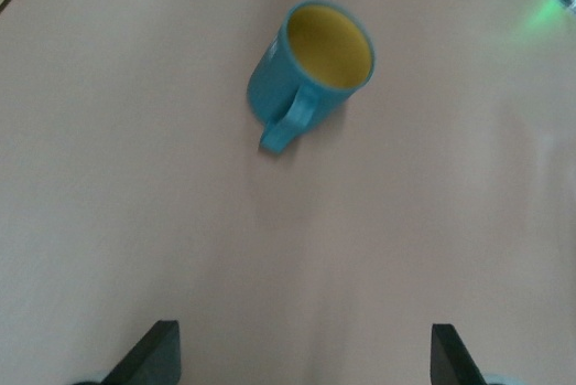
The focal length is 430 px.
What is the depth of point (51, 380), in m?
0.26
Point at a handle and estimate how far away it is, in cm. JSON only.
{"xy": [280, 132], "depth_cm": 33.8}
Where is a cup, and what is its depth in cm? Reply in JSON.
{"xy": [294, 71], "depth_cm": 30.7}
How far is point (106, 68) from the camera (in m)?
0.34
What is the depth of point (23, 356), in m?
0.25
